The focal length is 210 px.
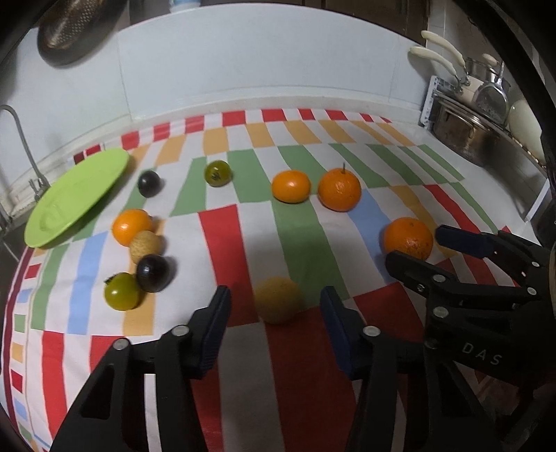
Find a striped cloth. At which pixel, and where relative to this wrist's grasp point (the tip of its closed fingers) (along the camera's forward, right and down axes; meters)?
(243, 243), offset (0.033, -0.024, -0.029)

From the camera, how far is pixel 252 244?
6.42 inches

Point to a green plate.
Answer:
[75, 195]

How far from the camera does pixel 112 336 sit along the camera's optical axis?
0.106 meters

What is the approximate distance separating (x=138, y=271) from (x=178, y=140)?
26.8 cm

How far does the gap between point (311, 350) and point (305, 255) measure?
0.070 meters

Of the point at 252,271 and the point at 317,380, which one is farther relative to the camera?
the point at 252,271

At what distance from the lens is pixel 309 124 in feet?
1.122

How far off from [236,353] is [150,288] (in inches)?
2.83

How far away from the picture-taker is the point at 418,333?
0.369 ft

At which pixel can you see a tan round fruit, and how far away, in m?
(278, 299), 0.114 m

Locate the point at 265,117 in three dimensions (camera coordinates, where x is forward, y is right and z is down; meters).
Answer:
(0.352, -0.018, -0.219)

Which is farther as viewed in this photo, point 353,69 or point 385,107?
point 385,107

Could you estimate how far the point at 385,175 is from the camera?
239 mm

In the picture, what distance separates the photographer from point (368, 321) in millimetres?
122

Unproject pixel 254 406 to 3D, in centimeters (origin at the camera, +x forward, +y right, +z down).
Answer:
(8.9, -1.2, 9.3)

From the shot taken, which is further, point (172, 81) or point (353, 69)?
point (353, 69)

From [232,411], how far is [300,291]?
0.269ft

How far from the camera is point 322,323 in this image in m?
0.123

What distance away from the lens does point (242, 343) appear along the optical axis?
0.375ft
